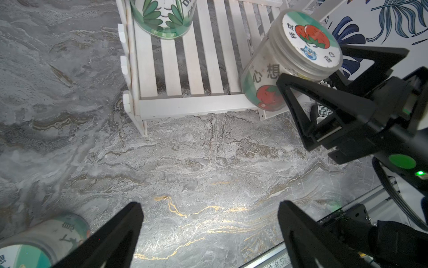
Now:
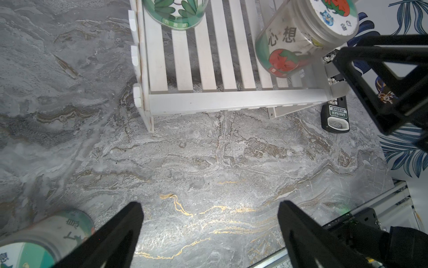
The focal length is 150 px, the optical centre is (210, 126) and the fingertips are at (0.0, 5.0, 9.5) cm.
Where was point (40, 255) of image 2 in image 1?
[36, 257]
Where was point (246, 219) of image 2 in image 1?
[240, 218]
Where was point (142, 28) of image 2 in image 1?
[132, 39]
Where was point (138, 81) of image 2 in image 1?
[129, 88]
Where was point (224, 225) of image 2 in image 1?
[217, 225]
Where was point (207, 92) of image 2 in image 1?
[195, 96]
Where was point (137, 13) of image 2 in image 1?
[127, 25]
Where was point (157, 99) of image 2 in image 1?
[146, 104]
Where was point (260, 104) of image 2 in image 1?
[246, 106]
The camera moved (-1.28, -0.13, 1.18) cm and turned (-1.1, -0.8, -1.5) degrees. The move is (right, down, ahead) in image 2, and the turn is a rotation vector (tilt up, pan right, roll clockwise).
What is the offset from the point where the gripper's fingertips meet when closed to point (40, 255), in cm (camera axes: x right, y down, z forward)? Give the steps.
In image 1: (36, 257)
Lens distortion: small
Without the rotation = (36, 257) rotated by (1.1, 0.8, 1.5) degrees = (40, 246)
Parallax in y = 246 − 255 = -9 px, too small to triangulate
Estimated depth ≈ 15.2 cm
Right of the camera ≈ -17.3 cm
Down from the camera ≈ 12.4 cm
Offset = (right, down, depth) − fingertips = (-17.3, 12.4, 15.2) − (0.0, 5.0, 9.5) = (-17.3, 7.4, 5.7) cm
Between the fingers? no
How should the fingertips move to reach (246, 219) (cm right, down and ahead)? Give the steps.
In image 1: (240, 218)
Lens distortion: small
Without the rotation = (240, 218) rotated by (1.1, 0.8, 1.5) degrees = (239, 215)
Parallax in x = 239 − 246 = -7 px, too small to triangulate
Estimated depth ≈ 31.3 cm
Right of the camera ≈ 7.6 cm
Down from the camera ≈ 18.3 cm
Offset = (right, down, depth) − fingertips = (7.6, 18.3, 31.3) − (0.0, 5.0, 9.5) = (7.6, 13.3, 21.8) cm
Between the fingers? no
